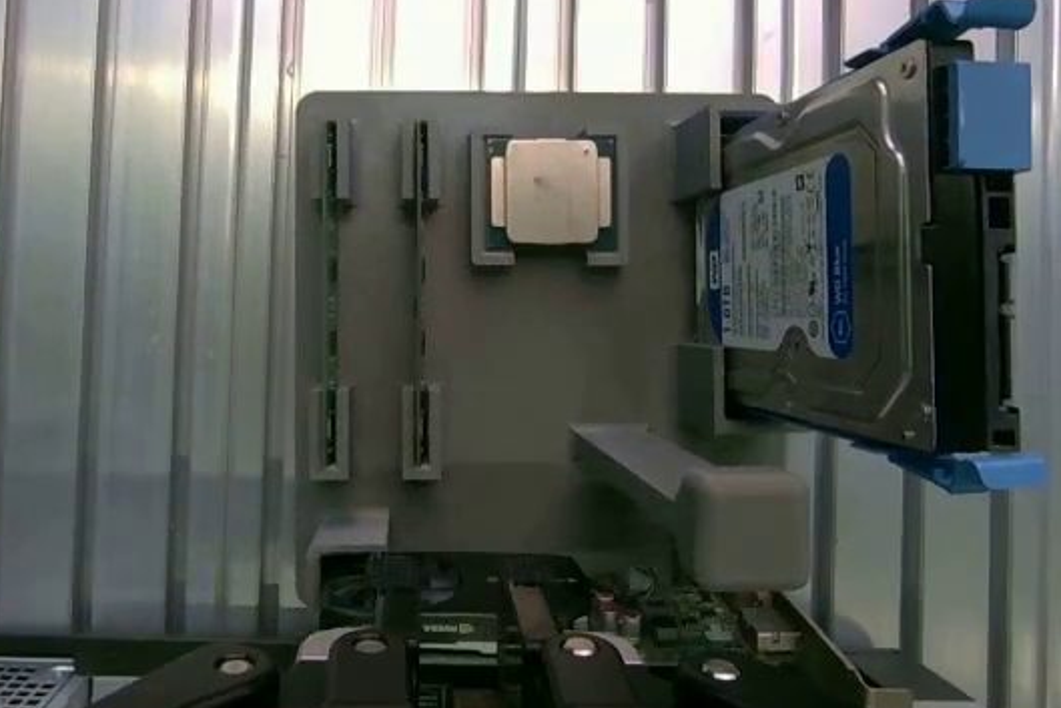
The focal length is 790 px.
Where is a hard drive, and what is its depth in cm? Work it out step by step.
Location: (843, 237)
Endpoints: (851, 72), (860, 437)
Apparent size = sqrt((860 - 851)^2 + (437 - 72)^2) = 365 px
Physical size: about 10.2 cm
Depth = focal length * physical size / apparent size = 790 * 10.2 / 365 = 22.1 cm
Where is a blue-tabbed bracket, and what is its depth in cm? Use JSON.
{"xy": [989, 9], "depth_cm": 18.0}
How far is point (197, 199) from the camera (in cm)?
34.0
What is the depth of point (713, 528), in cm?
19.6
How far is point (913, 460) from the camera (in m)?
0.200
